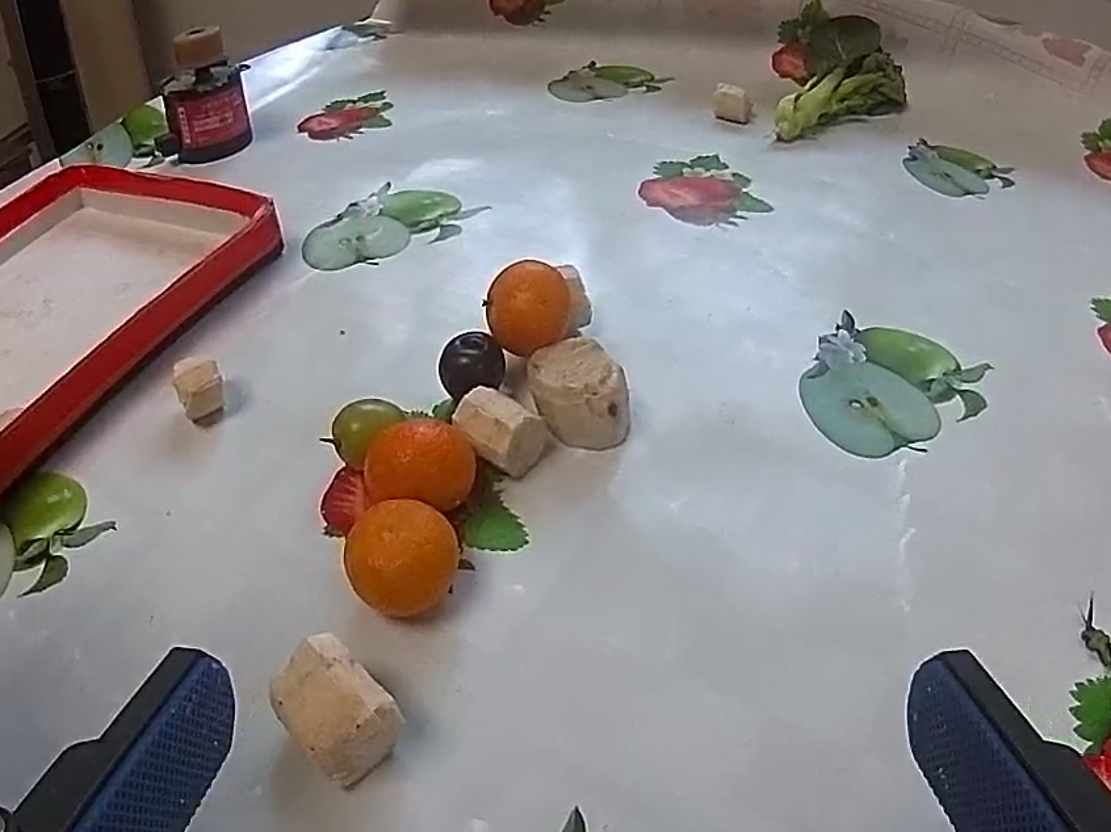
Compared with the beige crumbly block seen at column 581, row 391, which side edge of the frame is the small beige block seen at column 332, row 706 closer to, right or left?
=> left
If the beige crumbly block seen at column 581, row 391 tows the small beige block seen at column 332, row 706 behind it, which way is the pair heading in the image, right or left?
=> right
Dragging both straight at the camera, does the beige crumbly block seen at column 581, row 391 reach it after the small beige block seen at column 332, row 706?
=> yes
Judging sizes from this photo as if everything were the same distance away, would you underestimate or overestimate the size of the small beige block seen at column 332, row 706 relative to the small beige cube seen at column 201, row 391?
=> overestimate
